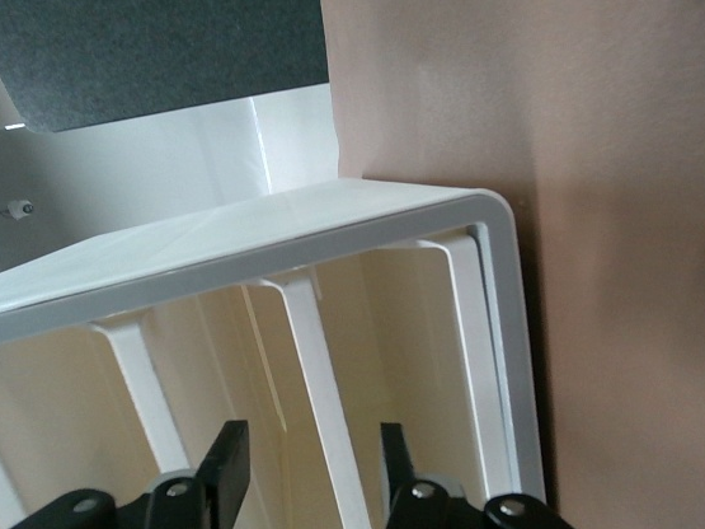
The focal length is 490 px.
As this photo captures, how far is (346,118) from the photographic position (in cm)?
54.3

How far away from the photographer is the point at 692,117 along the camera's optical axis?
115 millimetres

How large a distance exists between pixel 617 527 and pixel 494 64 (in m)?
0.182

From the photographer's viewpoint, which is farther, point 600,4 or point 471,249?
point 471,249

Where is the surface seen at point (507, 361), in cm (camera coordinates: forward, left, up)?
(20.5, -6.4, -4.1)

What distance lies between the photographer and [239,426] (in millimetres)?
155

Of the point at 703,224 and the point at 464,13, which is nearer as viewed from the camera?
the point at 703,224

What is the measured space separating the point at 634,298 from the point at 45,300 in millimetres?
194

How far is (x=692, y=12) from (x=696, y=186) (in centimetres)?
3.8

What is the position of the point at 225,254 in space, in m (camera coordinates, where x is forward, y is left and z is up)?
(0.177, 0.046, 0.003)

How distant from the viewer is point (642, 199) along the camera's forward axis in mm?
136

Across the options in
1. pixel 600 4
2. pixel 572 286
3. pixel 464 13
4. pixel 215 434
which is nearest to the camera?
pixel 600 4

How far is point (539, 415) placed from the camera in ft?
0.733

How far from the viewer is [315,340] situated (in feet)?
0.620

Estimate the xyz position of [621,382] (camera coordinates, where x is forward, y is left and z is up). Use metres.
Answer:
(0.160, -0.088, -0.038)

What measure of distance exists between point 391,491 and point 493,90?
0.525 feet

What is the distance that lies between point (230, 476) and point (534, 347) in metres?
0.141

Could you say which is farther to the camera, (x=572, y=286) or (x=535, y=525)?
(x=572, y=286)

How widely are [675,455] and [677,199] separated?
75 millimetres

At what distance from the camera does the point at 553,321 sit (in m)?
0.195

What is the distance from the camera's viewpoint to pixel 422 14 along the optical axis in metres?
0.265

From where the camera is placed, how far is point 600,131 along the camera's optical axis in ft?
0.482

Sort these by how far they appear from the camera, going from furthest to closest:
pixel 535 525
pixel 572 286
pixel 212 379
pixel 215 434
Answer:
1. pixel 212 379
2. pixel 215 434
3. pixel 572 286
4. pixel 535 525
